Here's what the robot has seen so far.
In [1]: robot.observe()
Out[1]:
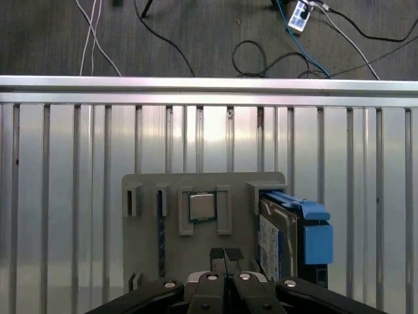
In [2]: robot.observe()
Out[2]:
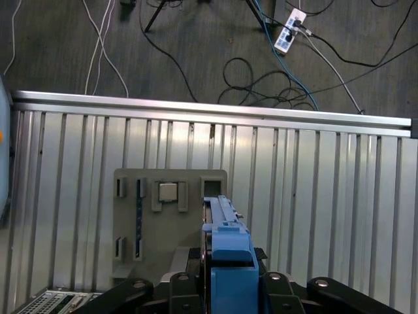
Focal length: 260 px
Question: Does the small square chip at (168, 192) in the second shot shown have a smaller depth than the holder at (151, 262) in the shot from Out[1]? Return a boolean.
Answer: False

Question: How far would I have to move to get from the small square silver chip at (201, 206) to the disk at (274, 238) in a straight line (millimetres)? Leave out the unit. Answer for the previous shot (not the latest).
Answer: 108

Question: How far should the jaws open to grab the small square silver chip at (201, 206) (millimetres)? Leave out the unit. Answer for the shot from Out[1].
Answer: 31

